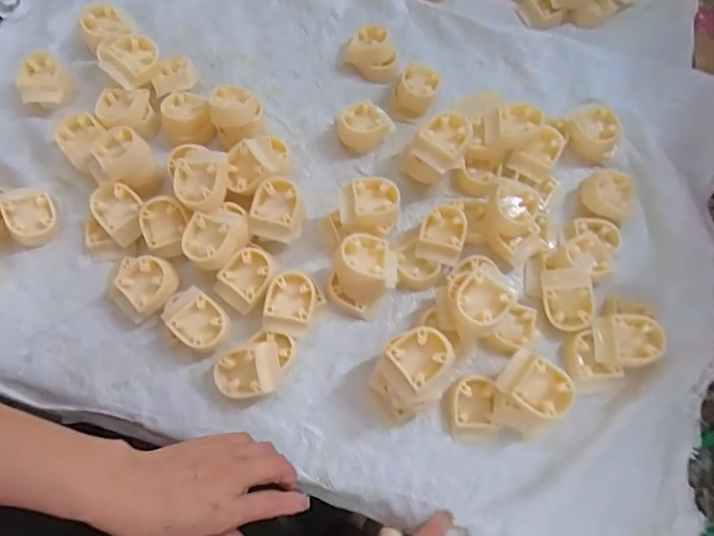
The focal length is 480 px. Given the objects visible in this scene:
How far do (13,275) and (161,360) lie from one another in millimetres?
186

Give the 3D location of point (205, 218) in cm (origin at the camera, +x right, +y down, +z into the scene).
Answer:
(-15.2, -4.9, 48.0)

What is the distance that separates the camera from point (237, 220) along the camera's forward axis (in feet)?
1.581

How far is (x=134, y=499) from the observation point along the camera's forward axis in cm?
31.5

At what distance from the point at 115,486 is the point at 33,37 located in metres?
0.578

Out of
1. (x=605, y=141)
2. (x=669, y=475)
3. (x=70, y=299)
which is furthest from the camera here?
(x=605, y=141)

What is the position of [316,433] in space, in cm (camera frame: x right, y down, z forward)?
(-3.9, 15.8, 45.8)

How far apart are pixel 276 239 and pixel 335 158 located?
0.144m

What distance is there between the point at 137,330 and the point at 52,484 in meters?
0.203

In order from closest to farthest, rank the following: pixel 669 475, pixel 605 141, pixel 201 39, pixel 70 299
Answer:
pixel 669 475 < pixel 70 299 < pixel 605 141 < pixel 201 39

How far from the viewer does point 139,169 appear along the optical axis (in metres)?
0.498

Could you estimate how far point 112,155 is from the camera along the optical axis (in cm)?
50.3

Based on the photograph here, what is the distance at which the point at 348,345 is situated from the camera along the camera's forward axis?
1.615ft

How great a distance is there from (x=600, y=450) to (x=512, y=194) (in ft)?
0.855

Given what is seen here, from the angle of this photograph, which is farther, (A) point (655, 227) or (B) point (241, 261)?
(A) point (655, 227)

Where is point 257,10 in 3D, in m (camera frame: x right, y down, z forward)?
(-0.135, -0.349, 0.648)

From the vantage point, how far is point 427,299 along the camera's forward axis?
51.0 cm

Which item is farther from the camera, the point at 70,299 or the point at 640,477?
the point at 70,299

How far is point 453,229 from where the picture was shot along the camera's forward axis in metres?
0.513

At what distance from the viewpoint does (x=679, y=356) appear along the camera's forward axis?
47.4 cm

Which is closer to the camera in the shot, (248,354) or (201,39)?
(248,354)

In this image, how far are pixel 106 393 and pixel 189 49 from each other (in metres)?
0.424

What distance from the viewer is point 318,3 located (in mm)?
653
